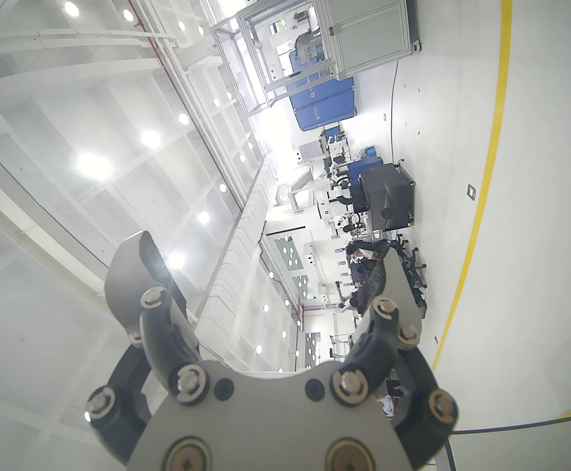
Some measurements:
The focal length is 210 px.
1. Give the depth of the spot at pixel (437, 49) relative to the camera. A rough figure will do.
1.4 metres
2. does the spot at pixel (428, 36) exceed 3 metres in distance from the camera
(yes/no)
no
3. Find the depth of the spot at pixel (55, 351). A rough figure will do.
2.2 metres
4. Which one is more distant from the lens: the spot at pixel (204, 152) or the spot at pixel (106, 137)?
the spot at pixel (204, 152)
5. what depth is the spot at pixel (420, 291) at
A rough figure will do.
3.4 metres
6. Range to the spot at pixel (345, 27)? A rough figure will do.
1.6 metres
